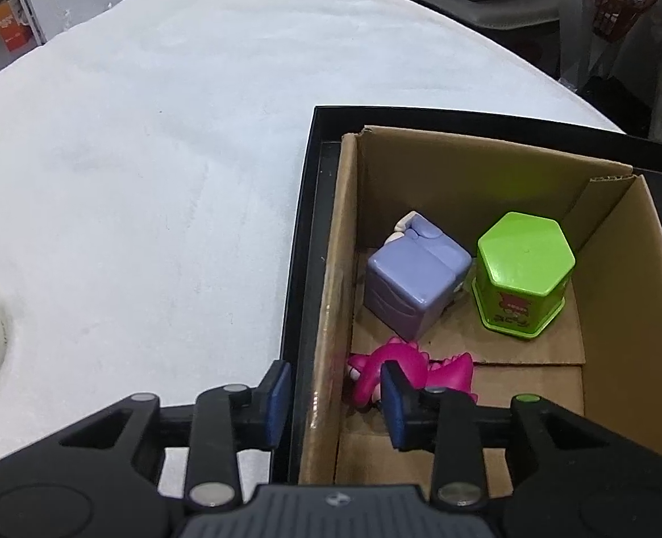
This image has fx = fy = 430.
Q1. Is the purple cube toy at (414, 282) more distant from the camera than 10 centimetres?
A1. yes

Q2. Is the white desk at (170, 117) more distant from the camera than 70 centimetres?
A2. no

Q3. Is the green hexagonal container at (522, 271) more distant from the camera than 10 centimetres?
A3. yes

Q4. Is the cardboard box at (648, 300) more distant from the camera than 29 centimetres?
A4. no

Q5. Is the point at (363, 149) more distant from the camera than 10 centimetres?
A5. yes

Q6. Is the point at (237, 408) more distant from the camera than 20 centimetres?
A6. no

